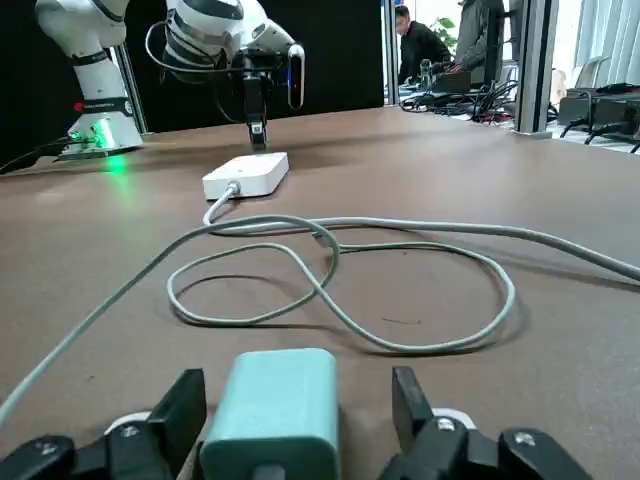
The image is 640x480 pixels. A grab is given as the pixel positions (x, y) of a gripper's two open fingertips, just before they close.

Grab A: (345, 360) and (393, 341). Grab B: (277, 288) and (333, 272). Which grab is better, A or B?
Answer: B

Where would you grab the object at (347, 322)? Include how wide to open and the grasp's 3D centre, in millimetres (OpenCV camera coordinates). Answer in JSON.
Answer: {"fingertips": [[296, 302], [336, 289]], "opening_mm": 26, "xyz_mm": [-3, 33, 235]}

